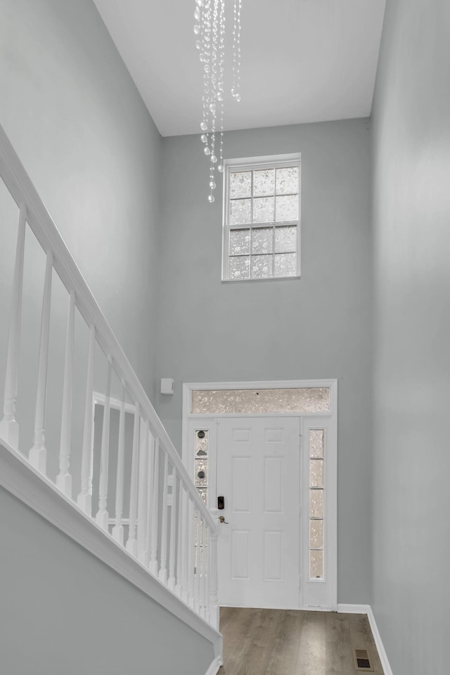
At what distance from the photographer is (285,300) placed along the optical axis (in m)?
6.66

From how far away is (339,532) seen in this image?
6.18 meters

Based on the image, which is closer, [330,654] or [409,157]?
[409,157]

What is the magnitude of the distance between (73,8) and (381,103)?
2561 mm

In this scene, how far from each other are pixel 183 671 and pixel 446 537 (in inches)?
80.2

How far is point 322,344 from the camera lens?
6512mm

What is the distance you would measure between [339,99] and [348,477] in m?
3.78

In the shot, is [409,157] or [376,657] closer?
[409,157]

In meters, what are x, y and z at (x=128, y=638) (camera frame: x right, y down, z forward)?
(-0.42, 1.30, 2.76)

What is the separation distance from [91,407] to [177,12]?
4103 mm

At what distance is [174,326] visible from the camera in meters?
6.87

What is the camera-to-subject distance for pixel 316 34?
5.52 m

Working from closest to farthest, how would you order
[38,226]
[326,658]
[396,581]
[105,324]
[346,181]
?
1. [38,226]
2. [105,324]
3. [396,581]
4. [326,658]
5. [346,181]

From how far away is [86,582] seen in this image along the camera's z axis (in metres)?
2.35

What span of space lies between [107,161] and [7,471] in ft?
13.7

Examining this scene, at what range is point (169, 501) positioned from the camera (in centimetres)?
649

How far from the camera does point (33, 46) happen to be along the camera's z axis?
4.13m

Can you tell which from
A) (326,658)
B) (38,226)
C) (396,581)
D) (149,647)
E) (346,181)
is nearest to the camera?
(38,226)

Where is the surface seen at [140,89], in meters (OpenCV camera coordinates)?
(-0.85, -2.47, 6.38)

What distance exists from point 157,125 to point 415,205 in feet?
14.8

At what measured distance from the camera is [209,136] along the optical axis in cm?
711

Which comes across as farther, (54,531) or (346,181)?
(346,181)

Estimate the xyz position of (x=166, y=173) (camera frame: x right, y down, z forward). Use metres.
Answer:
(-0.66, -1.85, 7.21)
